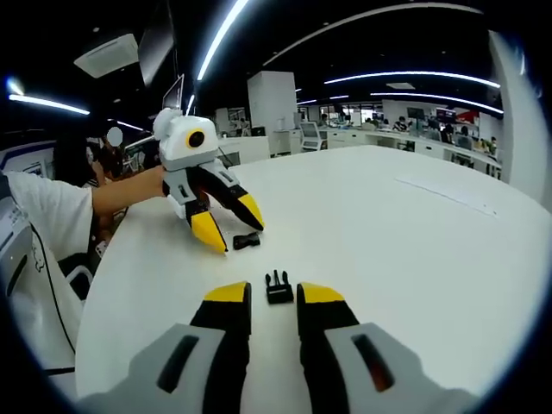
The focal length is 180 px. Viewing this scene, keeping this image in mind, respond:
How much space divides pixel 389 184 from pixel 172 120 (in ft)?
1.33

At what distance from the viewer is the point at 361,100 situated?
4.69 meters

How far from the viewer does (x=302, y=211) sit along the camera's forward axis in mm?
256

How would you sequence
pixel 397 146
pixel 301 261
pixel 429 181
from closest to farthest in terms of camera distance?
pixel 301 261
pixel 429 181
pixel 397 146

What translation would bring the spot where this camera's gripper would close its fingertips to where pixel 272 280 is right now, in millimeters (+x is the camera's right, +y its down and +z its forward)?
(-13, 9, 19)

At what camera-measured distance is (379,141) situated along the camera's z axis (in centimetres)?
236.8

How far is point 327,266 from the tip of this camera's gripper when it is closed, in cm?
4.5

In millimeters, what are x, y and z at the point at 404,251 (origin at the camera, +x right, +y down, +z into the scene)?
(136, 48, 150)

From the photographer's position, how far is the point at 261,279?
0.490ft

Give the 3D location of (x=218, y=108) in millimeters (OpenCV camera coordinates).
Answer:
(-1823, -3170, 5036)

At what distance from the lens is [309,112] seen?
544.9 cm

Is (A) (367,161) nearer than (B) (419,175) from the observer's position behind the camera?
No

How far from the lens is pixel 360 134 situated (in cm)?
237.6

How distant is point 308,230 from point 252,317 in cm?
12.4

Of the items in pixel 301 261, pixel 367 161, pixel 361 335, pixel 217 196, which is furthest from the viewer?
pixel 367 161

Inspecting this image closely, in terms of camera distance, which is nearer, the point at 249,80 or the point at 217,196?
the point at 217,196

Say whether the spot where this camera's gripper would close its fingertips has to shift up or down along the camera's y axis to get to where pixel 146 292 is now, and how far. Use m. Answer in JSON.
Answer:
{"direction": "down", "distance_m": 0.031}

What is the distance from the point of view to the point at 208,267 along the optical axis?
0.17 meters

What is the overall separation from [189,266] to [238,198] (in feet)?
0.32

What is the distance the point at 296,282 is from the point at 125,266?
8.31 inches

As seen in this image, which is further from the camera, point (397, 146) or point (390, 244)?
point (397, 146)

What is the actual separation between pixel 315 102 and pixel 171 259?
6382 millimetres

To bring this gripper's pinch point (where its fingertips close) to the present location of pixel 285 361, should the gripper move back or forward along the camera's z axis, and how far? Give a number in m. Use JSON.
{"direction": "back", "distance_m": 0.047}

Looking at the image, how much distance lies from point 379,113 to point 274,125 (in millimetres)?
3445

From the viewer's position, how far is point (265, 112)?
443.4cm

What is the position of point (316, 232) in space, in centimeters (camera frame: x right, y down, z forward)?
(4.8, 3.1, 20.7)

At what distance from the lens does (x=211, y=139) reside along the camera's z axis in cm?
22.2
